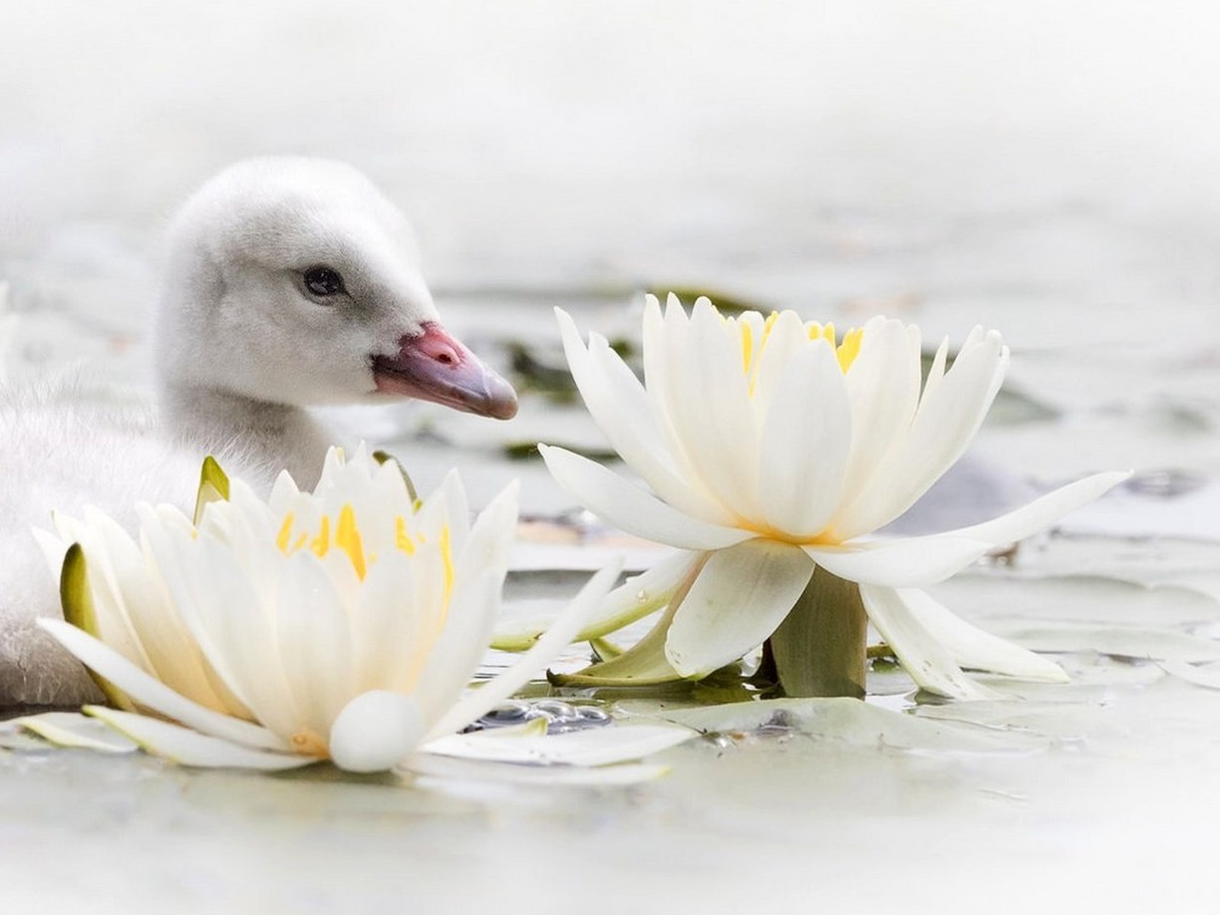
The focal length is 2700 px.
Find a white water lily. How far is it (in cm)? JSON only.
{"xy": [311, 626], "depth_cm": 57.1}
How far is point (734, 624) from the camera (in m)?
0.661
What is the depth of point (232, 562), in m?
0.571
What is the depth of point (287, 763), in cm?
58.7
